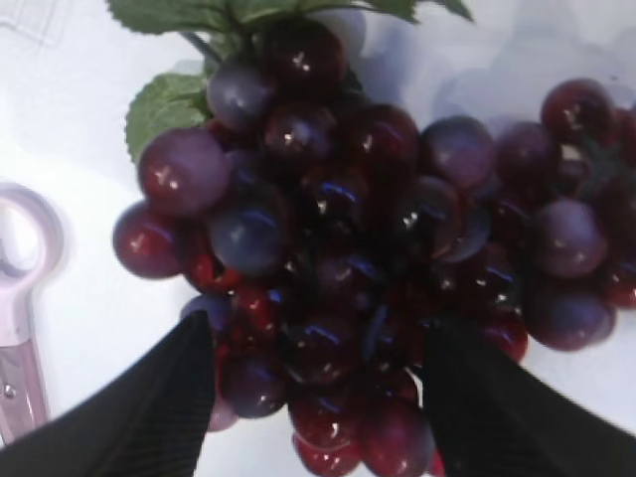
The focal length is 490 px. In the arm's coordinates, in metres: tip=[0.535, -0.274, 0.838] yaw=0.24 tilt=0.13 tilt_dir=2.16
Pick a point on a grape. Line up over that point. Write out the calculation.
Grape: pixel (184, 168)
Spot straight below the gripper: (315, 321)
Offset right in the image ≈ -0.025 m
Offset up in the image ≈ 0.042 m
Image right, in the arm's axes = (cos(yaw), sin(yaw)) = (cos(0.24), sin(0.24)) = (0.971, 0.238)
Image up, in the arm's axes = (-sin(yaw), cos(yaw)) = (-0.238, 0.971)
Move = offset right × image right + offset up × image up = -0.025 × (0.971, 0.238) + 0.042 × (-0.238, 0.971) = (-0.034, 0.035) m
New position = tip + move = (0.535, -0.274) + (-0.034, 0.035) = (0.501, -0.239) m
Distance to move = √((-0.034)² + 0.035²) = 0.049 m
Already lined up (within 0.02 m)? 0.049 ≥ 0.02, so no
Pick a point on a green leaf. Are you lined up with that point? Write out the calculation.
Green leaf: pixel (171, 101)
Spot straight below the gripper: (315, 321)
Offset right in the image ≈ -0.046 m
Offset up in the image ≈ 0.050 m
Image right, in the arm's axes = (cos(yaw), sin(yaw)) = (cos(0.24), sin(0.24)) = (0.971, 0.238)
Image up, in the arm's axes = (-sin(yaw), cos(yaw)) = (-0.238, 0.971)
Move = offset right × image right + offset up × image up = -0.046 × (0.971, 0.238) + 0.050 × (-0.238, 0.971) = (-0.057, 0.038) m
New position = tip + move = (0.535, -0.274) + (-0.057, 0.038) = (0.478, -0.236) m
Distance to move = √((-0.057)² + 0.038²) = 0.069 m
Lined up (within 0.02 m)? 0.069 ≥ 0.02, so no
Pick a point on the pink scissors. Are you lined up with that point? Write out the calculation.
Pink scissors: pixel (23, 401)
Spot straight below the gripper: (315, 321)
Offset right in the image ≈ -0.106 m
Offset up in the image ≈ -0.055 m
Image right, in the arm's axes = (cos(yaw), sin(yaw)) = (cos(0.24), sin(0.24)) = (0.971, 0.238)
Image up, in the arm's axes = (-sin(yaw), cos(yaw)) = (-0.238, 0.971)
Move = offset right × image right + offset up × image up = -0.106 × (0.971, 0.238) + (-0.055) × (-0.238, 0.971) = (-0.090, -0.079) m
New position = tip + move = (0.535, -0.274) + (-0.090, -0.079) = (0.445, -0.353) m
Distance to move = √((-0.090)² + (-0.079)²) = 0.120 m
Lined up (within 0.02 m)? 0.120 ≥ 0.02, so no
